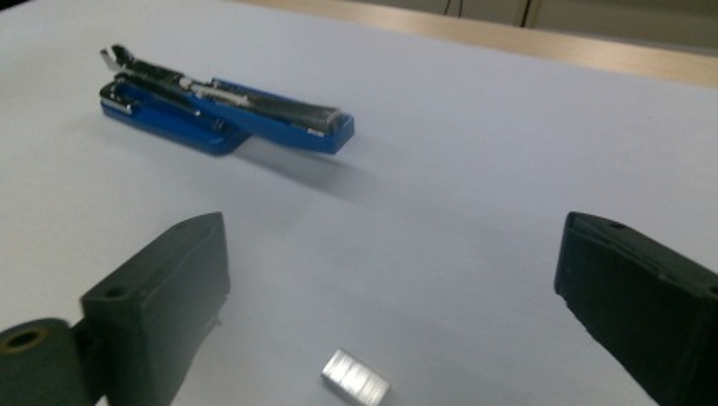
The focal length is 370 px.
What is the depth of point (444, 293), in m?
0.166
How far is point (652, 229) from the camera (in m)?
0.180
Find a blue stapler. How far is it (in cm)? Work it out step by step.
Pixel: (207, 114)
Endpoints: (210, 153), (230, 83)
Size in pixels = √((230 - 210)² + (153 - 83)²) = 73 px
Physical size ≈ 4.7 cm
Depth = focal length × physical size / size in pixels = 370 × 4.7 / 73 = 23.8 cm
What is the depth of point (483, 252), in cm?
17.9
